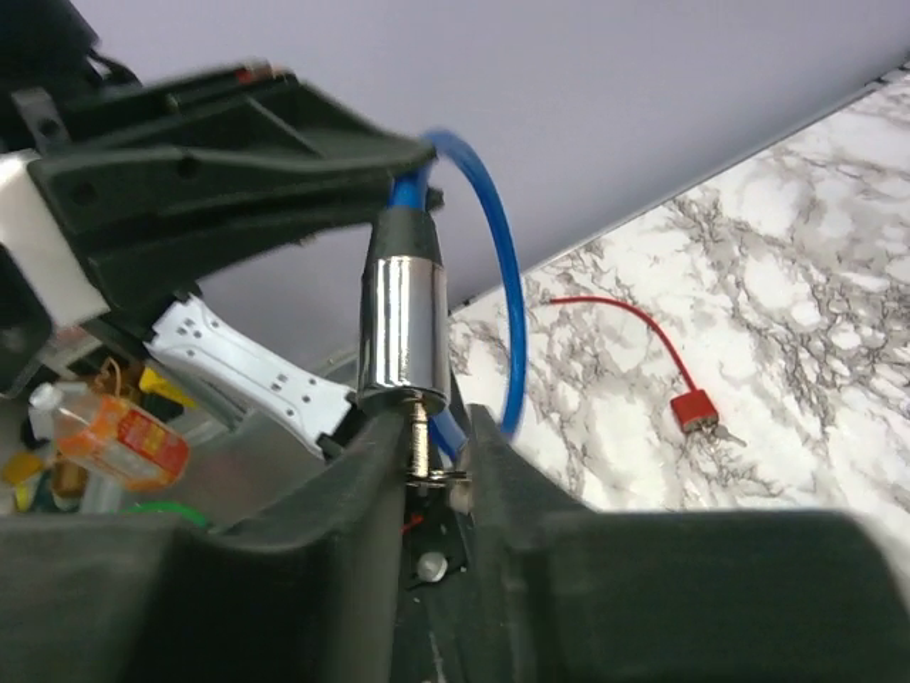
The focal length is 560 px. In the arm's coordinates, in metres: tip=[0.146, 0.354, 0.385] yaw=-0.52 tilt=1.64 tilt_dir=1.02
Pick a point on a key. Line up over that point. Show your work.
Key: at (721, 433)
Spot straight below the gripper: (435, 418)
Gap right in the picture ≈ 0.103 m
Gap up in the picture ≈ 0.202 m (measured parallel to the ground, though from here the point appears below the landing spot)
Picture right, in the arm's axes = (cos(yaw), sin(yaw)) = (cos(-0.52), sin(-0.52)) = (0.868, -0.497)
Picture up, in the arm's axes = (-sin(yaw), cos(yaw)) = (0.497, 0.868)
Move = gap right × picture right + gap up × picture up = 0.103 × (0.868, -0.497) + 0.202 × (0.497, 0.868) = (0.190, 0.124) m
New position = tip + move = (0.146, 0.354) + (0.190, 0.124) = (0.336, 0.478) m
Distance to move = √(0.190² + 0.124²) = 0.227 m
Lined up before moving (within 0.02 m)? 0.227 ≥ 0.02, so no
